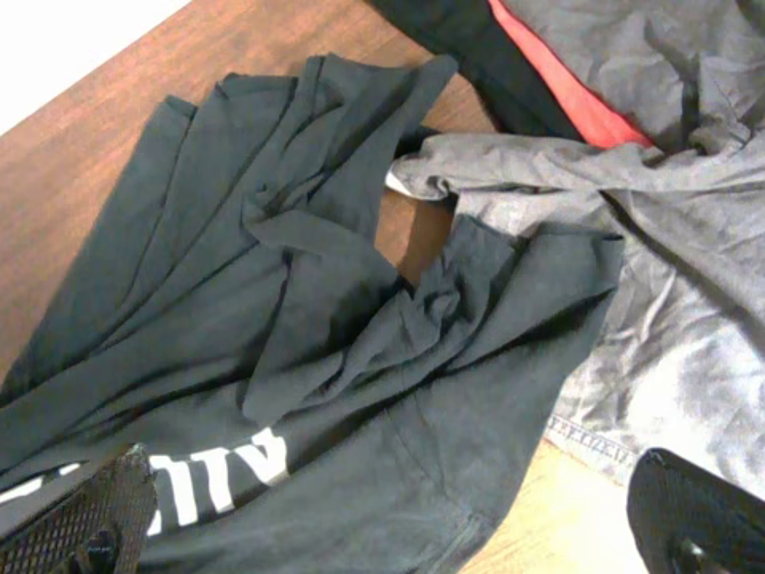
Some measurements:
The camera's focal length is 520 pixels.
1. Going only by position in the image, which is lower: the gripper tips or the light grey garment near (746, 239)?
The gripper tips are lower in the image.
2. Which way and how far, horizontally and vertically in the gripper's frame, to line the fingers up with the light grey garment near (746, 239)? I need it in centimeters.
Move the gripper 21.6 cm to the right and 3.4 cm down.
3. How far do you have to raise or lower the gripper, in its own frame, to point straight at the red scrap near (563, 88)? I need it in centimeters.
The gripper's vertical error to the red scrap near (563, 88), expressed in its own frame, is 4.5 cm up.
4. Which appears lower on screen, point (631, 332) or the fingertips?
The fingertips are lower in the shot.
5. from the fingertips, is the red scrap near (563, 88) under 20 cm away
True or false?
false
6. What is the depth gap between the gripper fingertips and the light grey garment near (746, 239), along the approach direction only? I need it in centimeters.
22.6 cm.
